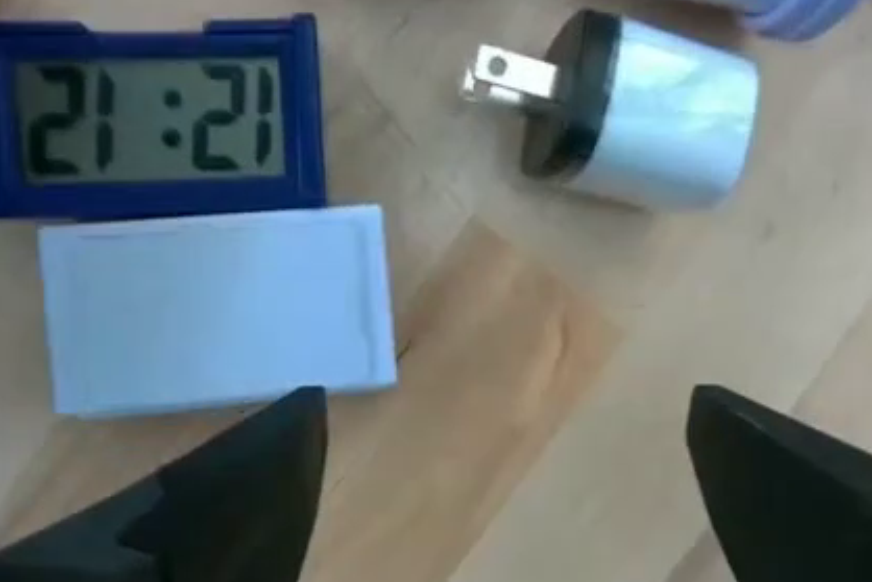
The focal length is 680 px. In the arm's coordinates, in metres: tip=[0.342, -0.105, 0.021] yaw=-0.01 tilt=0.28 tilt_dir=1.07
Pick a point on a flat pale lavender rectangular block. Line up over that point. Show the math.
Flat pale lavender rectangular block: pixel (220, 309)
Going straight down, the gripper lands at: (476, 367)
Offset right in the picture ≈ -0.049 m
Offset up in the picture ≈ 0.015 m
Picture right, in the arm's axes = (cos(yaw), sin(yaw)) = (cos(-0.01), sin(-0.01)) = (1.000, -0.010)
Picture up, in the arm's axes = (-sin(yaw), cos(yaw)) = (0.010, 1.000)
Move = offset right · picture right + offset up · picture up = -0.049 · (1.000, -0.010) + 0.015 · (0.010, 1.000) = (-0.049, 0.015) m
New position = tip + move = (0.342, -0.105) + (-0.049, 0.015) = (0.293, -0.090) m
Length of the move = √((-0.049)² + 0.015²) = 0.051 m
Lined up already (within 0.02 m)? 0.051 ≥ 0.02, so no
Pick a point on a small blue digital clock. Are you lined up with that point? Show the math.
Small blue digital clock: pixel (136, 113)
Going straight down, the gripper lands at: (476, 367)
Offset right in the picture ≈ -0.062 m
Offset up in the picture ≈ 0.049 m
Picture right, in the arm's axes = (cos(yaw), sin(yaw)) = (cos(-0.01), sin(-0.01)) = (1.000, -0.010)
Picture up, in the arm's axes = (-sin(yaw), cos(yaw)) = (0.010, 1.000)
Move = offset right · picture right + offset up · picture up = -0.062 · (1.000, -0.010) + 0.049 · (0.010, 1.000) = (-0.062, 0.050) m
New position = tip + move = (0.342, -0.105) + (-0.062, 0.050) = (0.280, -0.055) m
Length of the move = √((-0.062)² + 0.050²) = 0.080 m
Lined up (within 0.02 m)? 0.080 ≥ 0.02, so no
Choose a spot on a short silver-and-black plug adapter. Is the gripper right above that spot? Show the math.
Short silver-and-black plug adapter: pixel (633, 105)
Going straight down, the gripper lands at: (476, 367)
Offset right in the picture ≈ 0.022 m
Offset up in the picture ≈ 0.050 m
Picture right, in the arm's axes = (cos(yaw), sin(yaw)) = (cos(-0.01), sin(-0.01)) = (1.000, -0.010)
Picture up, in the arm's axes = (-sin(yaw), cos(yaw)) = (0.010, 1.000)
Move = offset right · picture right + offset up · picture up = 0.022 · (1.000, -0.010) + 0.050 · (0.010, 1.000) = (0.022, 0.050) m
New position = tip + move = (0.342, -0.105) + (0.022, 0.050) = (0.364, -0.055) m
Length of the move = √(0.022² + 0.050²) = 0.055 m
Lined up (within 0.02 m)? 0.055 ≥ 0.02, so no
